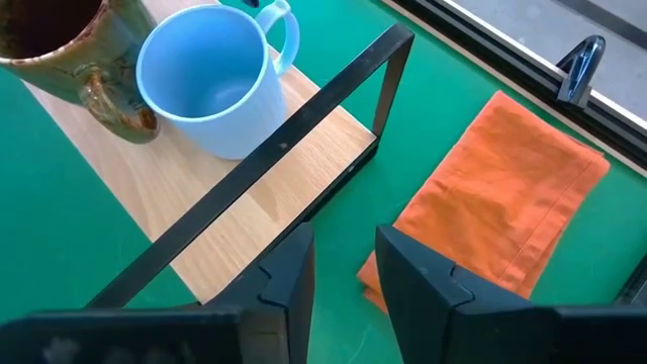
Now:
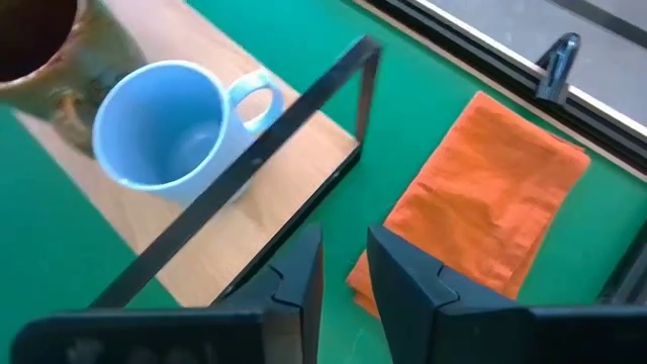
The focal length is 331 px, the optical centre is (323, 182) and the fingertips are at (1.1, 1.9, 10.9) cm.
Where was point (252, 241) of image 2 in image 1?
[264, 231]
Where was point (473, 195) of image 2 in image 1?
[488, 195]
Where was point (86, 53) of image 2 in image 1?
[113, 29]
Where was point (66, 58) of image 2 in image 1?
[95, 32]
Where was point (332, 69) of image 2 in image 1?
[363, 55]
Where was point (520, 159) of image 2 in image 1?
[537, 161]
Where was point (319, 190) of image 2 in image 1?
[335, 183]
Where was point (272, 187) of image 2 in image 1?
[287, 178]
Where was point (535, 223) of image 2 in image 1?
[550, 226]
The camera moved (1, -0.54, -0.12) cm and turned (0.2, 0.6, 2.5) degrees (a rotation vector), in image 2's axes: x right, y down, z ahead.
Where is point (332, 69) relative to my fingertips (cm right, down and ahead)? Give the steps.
Match in image 1: (363, 55)
Lens distortion: small
Without the rotation = (363, 55) rotated by (-0.2, -0.6, -2.5) degrees = (354, 55)
Shift in x = 354 - 332 = 22 px
Pixels from centre = 354 - 323 = 31 px
Depth = (focal length * move right - pixels from centre * move ahead) / shift = (331 * 1 - 31 * (-0.12)) / 22 = (331 - (-3.72)) / 22 = 334.72 / 22 = 15.2 cm
Right of the camera = (x - centre x) * depth / focal length = (332 - 323) * 15.2 / 331 = 0.4 cm
Down from the camera = (y - centre y) * depth / focal length = (69 - 182) * 15.2 / 331 = -5.2 cm
From the fingertips = (right, down, depth) - fingertips = (0.4, -5.2, 15.2) - (1.1, 1.9, 10.9) = (-0.7, -7.1, 4.3) cm
Would closing now pinch that exact spot? no
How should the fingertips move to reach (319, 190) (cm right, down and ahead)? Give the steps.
Match in image 1: (335, 183)
Lens distortion: small, but there's too little parallax to triangulate reliably
Estimated depth ~ 28.6 cm
Right of the camera = (x - centre x) * depth / focal length = (319 - 323) * 28.6 / 331 = -0.3 cm
Down from the camera = (y - centre y) * depth / focal length = (190 - 182) * 28.6 / 331 = 0.7 cm
From the fingertips = (right, down, depth) - fingertips = (-0.3, 0.7, 28.6) - (1.1, 1.9, 10.9) = (-1.4, -1.2, 17.7) cm
Would closing now pinch that exact spot? no
